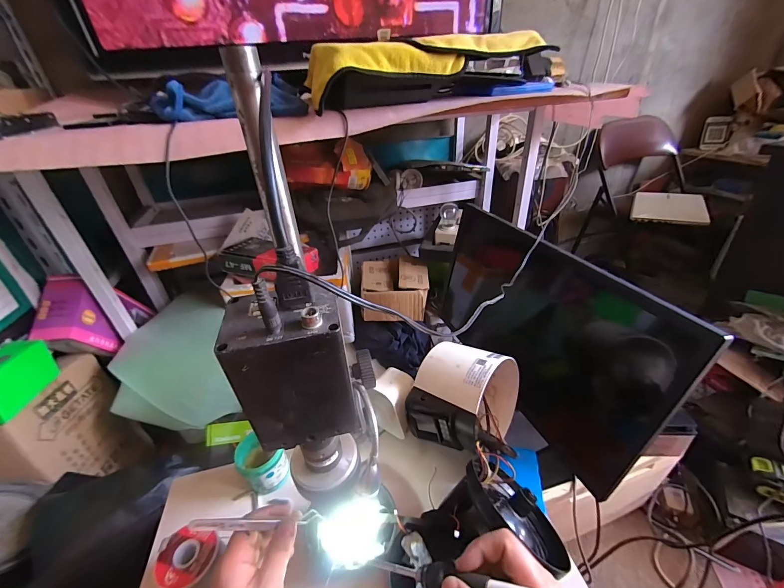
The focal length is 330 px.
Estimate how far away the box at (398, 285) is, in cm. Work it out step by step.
Endpoints: (360, 288), (429, 288)
True span ≈ 22.6 cm
Apparent span = 429 - 360 = 69 px
Depth = focal length * true span / apparent span = 330 * 22.6 / 69 = 108.1 cm
